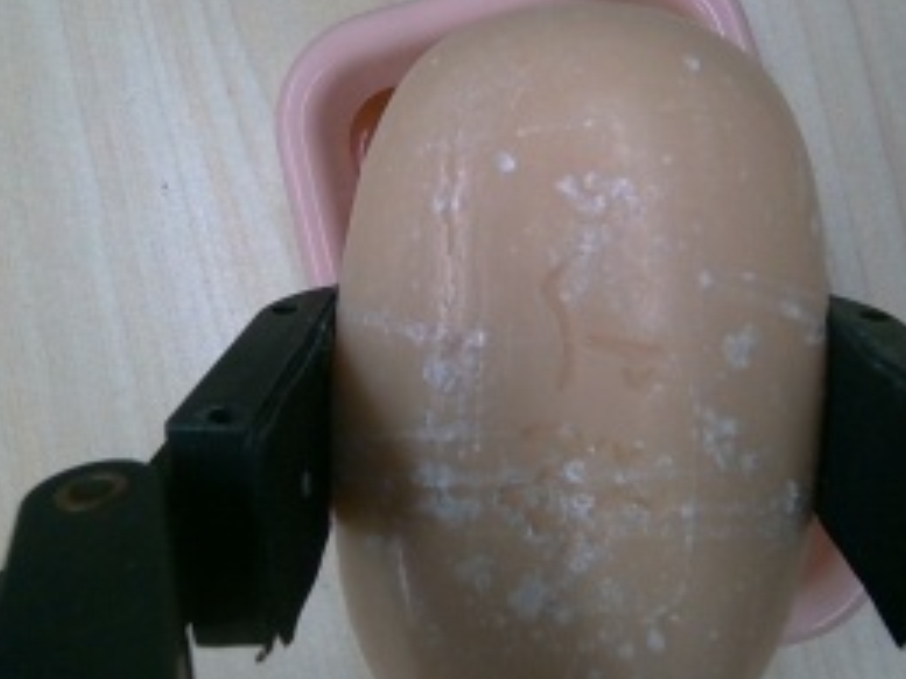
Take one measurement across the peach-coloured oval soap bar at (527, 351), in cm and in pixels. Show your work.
True span ≈ 5.2 cm
Edges: (337, 351), (823, 351)
Span in pixels = 823 - 337 = 486 px
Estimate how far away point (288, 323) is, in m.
0.084
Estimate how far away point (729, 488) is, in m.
0.073
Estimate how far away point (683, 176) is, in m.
0.074
